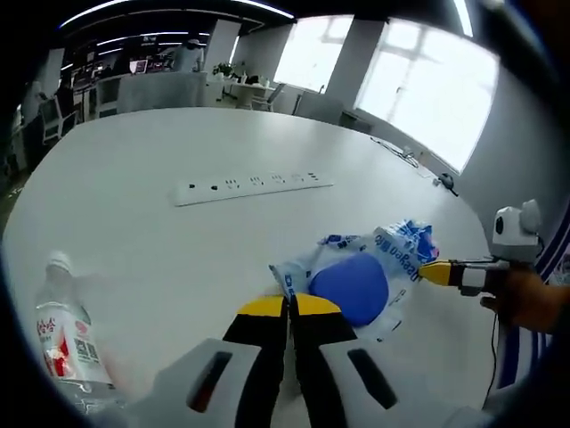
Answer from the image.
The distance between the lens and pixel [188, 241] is 17.4 centimetres.
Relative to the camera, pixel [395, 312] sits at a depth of 16.1 centimetres.
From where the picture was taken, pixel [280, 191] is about 29.7 centimetres away.
